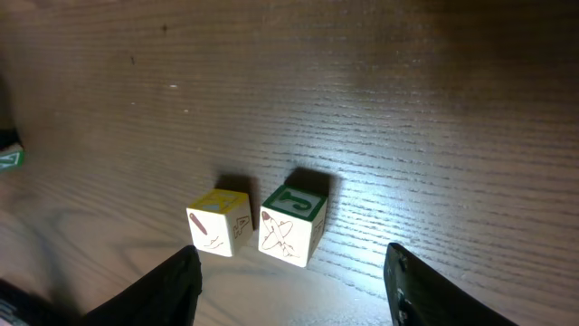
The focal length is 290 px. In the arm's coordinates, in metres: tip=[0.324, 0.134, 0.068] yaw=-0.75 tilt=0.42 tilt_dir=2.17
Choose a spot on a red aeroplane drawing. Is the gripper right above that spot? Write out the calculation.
Red aeroplane drawing: at (280, 229)
Going straight down, the gripper lands at: (344, 181)
Offset right in the image ≈ -0.026 m
Offset up in the image ≈ -0.021 m
Image right, in the arm's axes = (cos(yaw), sin(yaw)) = (cos(-0.75), sin(-0.75)) = (0.732, -0.682)
Image up, in the arm's axes = (-sin(yaw), cos(yaw)) = (0.682, 0.732)
Move = offset right · image right + offset up · image up = -0.026 · (0.732, -0.682) + (-0.021) · (0.682, 0.732) = (-0.033, 0.002) m
New position = tip + move = (0.324, 0.134) + (-0.033, 0.002) = (0.291, 0.136) m
Length of the move = √((-0.033)² + 0.002²) = 0.033 m
Lined up (within 0.02 m)? 0.033 ≥ 0.02, so no
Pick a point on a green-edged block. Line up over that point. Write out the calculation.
Green-edged block: at (294, 202)
Going straight down, the gripper lands at: (344, 181)
Offset right in the image ≈ -0.024 m
Offset up in the image ≈ -0.010 m
Image right, in the arm's axes = (cos(yaw), sin(yaw)) = (cos(-0.75), sin(-0.75)) = (0.732, -0.682)
Image up, in the arm's axes = (-sin(yaw), cos(yaw)) = (0.682, 0.732)
Move = offset right · image right + offset up · image up = -0.024 · (0.732, -0.682) + (-0.010) · (0.682, 0.732) = (-0.024, 0.009) m
New position = tip + move = (0.324, 0.134) + (-0.024, 0.009) = (0.300, 0.143) m
Length of the move = √((-0.024)² + 0.009²) = 0.026 m
Already lined up (within 0.02 m)? 0.026 ≥ 0.02, so no
